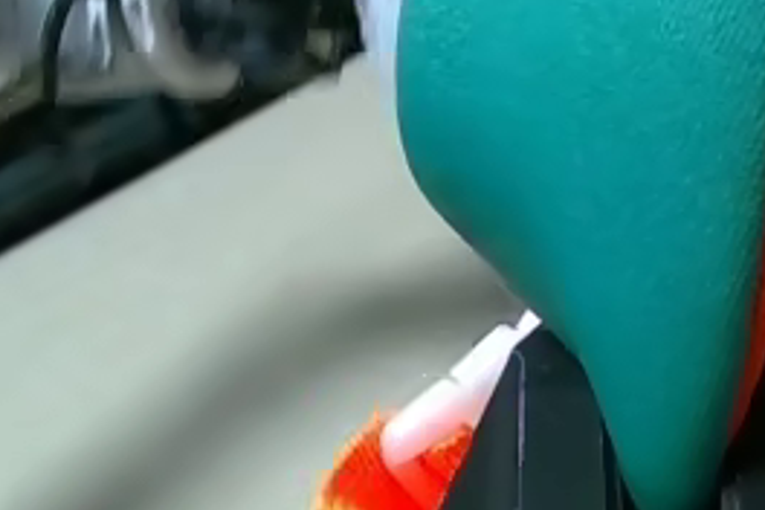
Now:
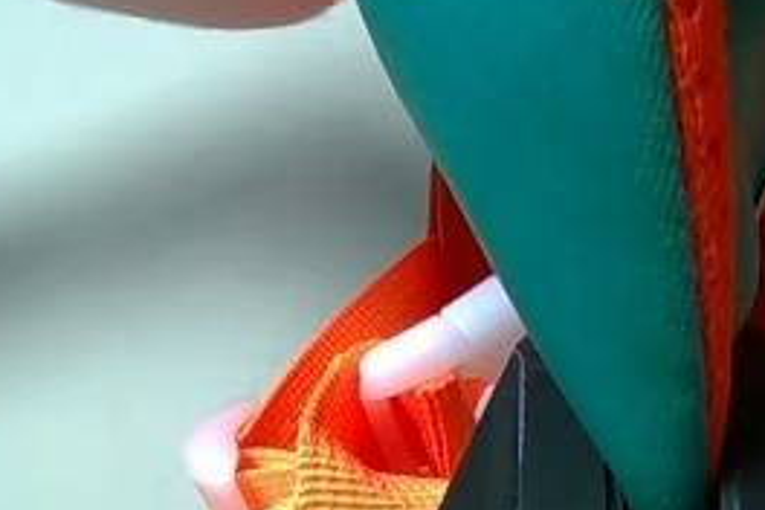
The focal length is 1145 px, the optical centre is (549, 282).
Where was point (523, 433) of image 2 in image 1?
on the gripper
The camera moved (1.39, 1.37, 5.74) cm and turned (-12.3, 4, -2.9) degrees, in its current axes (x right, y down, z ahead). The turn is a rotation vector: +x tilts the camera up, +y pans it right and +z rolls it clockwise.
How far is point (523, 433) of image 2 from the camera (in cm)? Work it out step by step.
Same point in image 1: it moves with the camera, so can't triangulate
Depth by eye ≈ 9.9 cm
